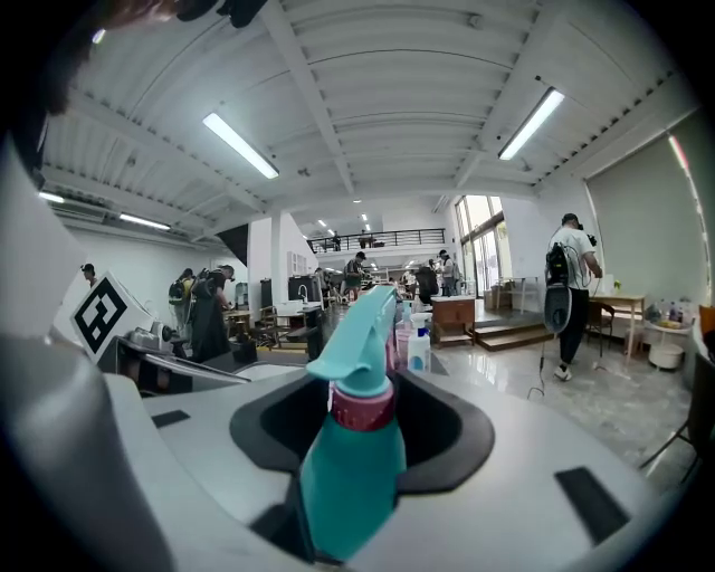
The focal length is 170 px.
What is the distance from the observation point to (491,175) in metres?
2.232

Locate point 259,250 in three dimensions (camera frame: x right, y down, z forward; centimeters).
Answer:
(-225.1, -78.5, 336.8)

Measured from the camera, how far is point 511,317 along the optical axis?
8.028ft

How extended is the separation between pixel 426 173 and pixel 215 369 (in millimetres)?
3321

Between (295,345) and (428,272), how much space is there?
9.288 feet

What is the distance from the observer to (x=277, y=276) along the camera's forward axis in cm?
288.6

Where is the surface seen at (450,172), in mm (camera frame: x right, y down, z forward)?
(1497, -1908, 2324)

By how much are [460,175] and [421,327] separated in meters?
2.985

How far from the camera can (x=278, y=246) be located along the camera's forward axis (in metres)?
2.879

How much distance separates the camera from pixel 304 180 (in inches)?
96.30

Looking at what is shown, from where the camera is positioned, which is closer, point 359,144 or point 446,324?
point 359,144

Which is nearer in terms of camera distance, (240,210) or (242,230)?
(240,210)

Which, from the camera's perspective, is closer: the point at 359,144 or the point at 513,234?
the point at 359,144

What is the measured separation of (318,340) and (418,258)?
15.168 ft

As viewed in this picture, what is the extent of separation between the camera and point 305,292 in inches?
118.22

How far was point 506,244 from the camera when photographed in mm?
3250

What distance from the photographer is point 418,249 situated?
4554 millimetres
